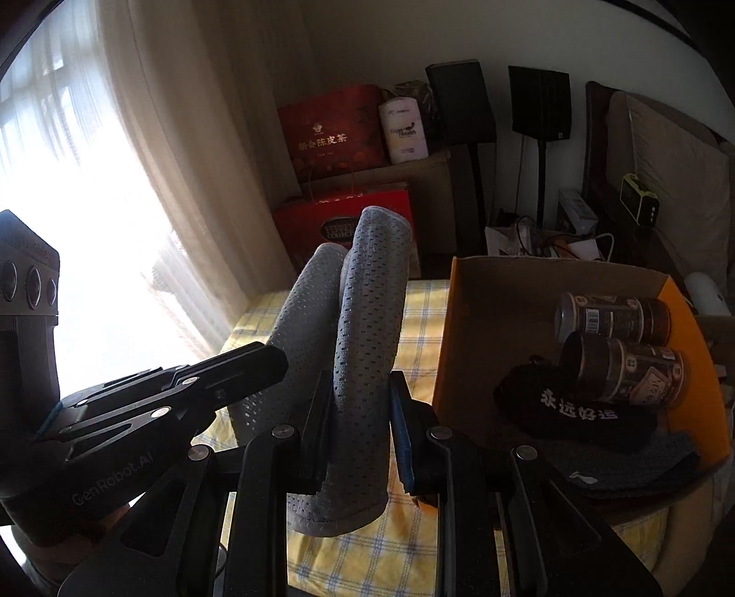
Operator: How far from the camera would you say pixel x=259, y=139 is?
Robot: 22.2 inches
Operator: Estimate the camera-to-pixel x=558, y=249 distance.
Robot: 23.2 inches
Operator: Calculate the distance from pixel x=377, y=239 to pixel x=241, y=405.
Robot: 4.5 inches
